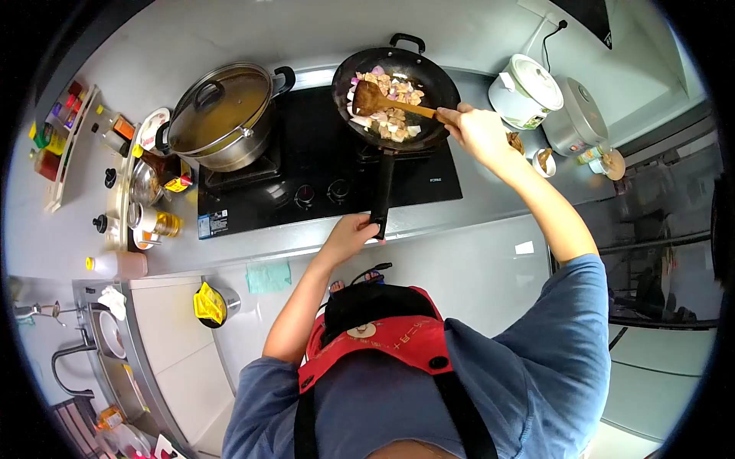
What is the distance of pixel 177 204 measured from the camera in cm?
57.5

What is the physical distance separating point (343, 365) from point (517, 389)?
0.22m

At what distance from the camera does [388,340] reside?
32.6cm

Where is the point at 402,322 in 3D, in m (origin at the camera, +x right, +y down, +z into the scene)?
(0.054, 0.149, 0.360)

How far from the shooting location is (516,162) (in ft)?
0.94

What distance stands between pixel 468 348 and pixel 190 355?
171.4 cm

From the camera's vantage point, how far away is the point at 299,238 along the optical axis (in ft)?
2.01

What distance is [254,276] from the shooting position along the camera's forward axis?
1326 mm

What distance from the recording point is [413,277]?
1551 millimetres

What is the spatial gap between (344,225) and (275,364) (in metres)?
0.27

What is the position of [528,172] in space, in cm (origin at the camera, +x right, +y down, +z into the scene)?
(23.5, -8.5, 28.1)

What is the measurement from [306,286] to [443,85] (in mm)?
607

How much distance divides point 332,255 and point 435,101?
1.704 ft

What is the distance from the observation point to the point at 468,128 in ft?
1.01

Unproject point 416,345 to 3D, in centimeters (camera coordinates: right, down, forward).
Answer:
(6.7, 16.1, 29.7)

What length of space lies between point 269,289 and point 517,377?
1361 mm

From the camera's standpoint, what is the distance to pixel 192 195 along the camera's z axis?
0.58 m

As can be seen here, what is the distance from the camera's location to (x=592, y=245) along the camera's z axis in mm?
242
